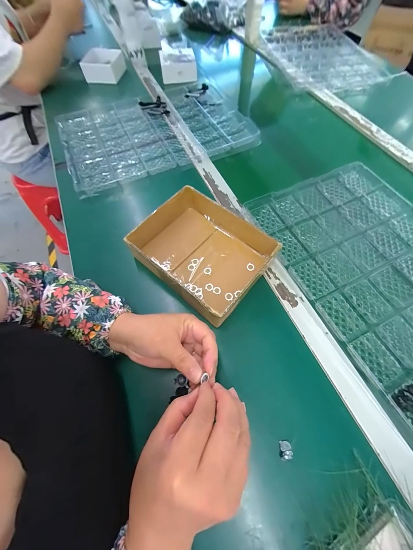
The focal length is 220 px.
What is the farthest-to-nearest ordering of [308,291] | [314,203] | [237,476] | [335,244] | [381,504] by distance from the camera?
[314,203] → [335,244] → [308,291] → [381,504] → [237,476]

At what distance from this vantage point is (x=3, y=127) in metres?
0.787

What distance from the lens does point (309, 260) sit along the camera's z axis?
0.386 m

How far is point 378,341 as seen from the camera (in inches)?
12.73

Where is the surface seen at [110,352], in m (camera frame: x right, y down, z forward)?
(-0.121, 0.098, 0.276)

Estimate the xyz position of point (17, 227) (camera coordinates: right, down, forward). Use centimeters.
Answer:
(-140.4, -34.9, 162.0)

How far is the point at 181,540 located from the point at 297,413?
18.6 centimetres

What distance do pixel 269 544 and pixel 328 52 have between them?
4.364 ft

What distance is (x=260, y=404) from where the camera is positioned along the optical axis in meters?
0.297

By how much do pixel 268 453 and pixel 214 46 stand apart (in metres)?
1.543

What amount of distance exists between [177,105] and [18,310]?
0.680 meters

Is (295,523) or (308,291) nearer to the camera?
(295,523)

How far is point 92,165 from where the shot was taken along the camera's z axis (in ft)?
1.715

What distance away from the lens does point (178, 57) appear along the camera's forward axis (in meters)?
0.726

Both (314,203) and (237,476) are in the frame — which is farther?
(314,203)

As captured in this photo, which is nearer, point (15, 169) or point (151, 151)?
point (151, 151)

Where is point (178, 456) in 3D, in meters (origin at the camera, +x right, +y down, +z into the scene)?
(-0.019, 0.125, 0.151)

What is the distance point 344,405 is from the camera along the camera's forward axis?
0.287 m

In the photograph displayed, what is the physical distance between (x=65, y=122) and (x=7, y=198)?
5.112 feet

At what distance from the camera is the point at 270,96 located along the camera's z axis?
4.533 feet

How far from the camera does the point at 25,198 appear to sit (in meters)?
1.023

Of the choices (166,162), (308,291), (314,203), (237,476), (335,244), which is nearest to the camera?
(237,476)

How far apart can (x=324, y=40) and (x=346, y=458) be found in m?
1.364
